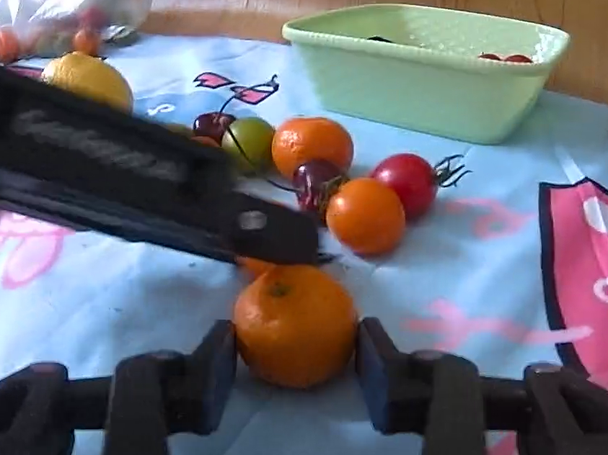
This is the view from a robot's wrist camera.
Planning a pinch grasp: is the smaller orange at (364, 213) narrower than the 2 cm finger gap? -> No.
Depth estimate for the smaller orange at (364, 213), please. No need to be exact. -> 20 cm.
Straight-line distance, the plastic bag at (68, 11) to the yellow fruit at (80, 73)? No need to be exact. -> 30 cm.
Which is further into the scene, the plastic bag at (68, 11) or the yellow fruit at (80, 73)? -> The plastic bag.
